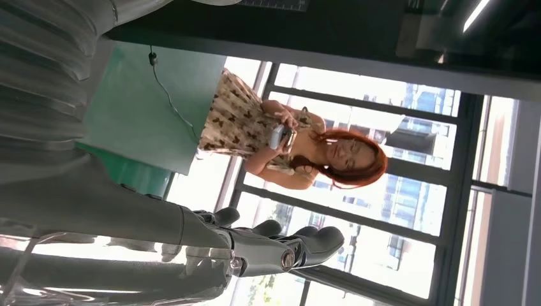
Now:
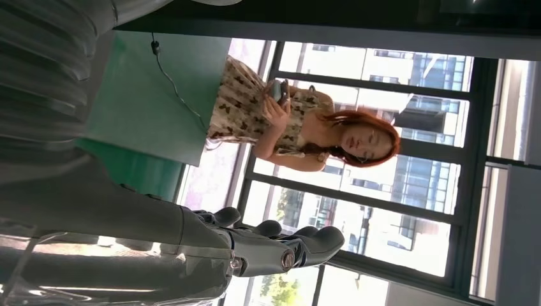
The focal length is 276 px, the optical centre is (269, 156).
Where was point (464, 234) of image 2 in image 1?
[448, 256]
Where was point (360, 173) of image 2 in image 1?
[350, 191]
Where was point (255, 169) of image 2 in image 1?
[245, 181]
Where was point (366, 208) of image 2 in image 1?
[354, 225]
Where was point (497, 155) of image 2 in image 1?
[482, 180]
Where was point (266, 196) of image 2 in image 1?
[255, 208]
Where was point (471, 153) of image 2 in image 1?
[457, 176]
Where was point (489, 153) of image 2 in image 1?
[474, 177]
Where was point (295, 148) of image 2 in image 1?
[285, 164]
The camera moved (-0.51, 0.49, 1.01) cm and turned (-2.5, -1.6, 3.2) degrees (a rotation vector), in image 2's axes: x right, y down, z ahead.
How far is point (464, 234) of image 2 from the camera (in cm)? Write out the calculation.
Same point in image 1: (448, 256)
Lens distortion: small
Without the rotation = (448, 256) rotated by (2.5, 1.6, -3.2) degrees = (462, 234)
Shift in x = 462 - 464 = -2 px, too small to triangulate
Depth ≈ 192.6 cm
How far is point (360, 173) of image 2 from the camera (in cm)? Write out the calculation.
Same point in image 1: (350, 191)
Lens distortion: small
Without the rotation = (350, 191) rotated by (2.5, 1.6, -3.2) degrees = (360, 174)
Shift in y = 174 - 173 = 1 px, too small to triangulate
Depth ≈ 227.8 cm
